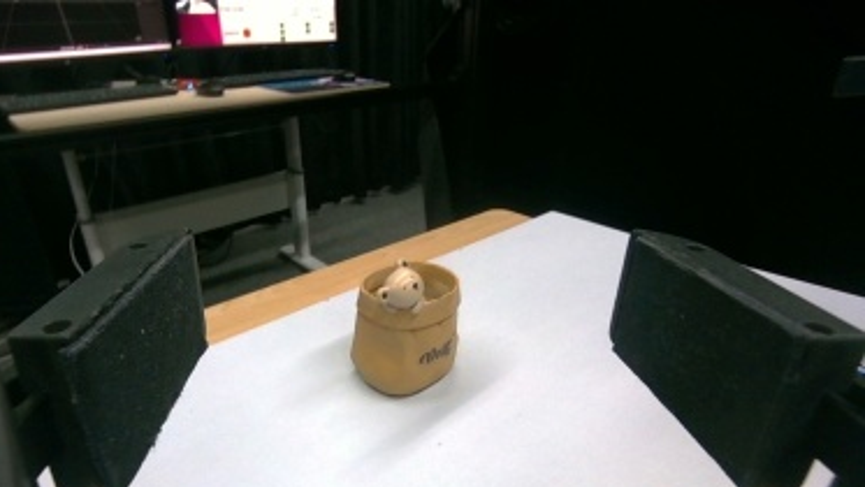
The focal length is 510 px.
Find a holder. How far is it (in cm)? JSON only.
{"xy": [409, 332], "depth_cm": 35.9}
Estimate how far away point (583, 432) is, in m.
0.347
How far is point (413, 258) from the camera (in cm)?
63.9
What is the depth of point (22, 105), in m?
1.182
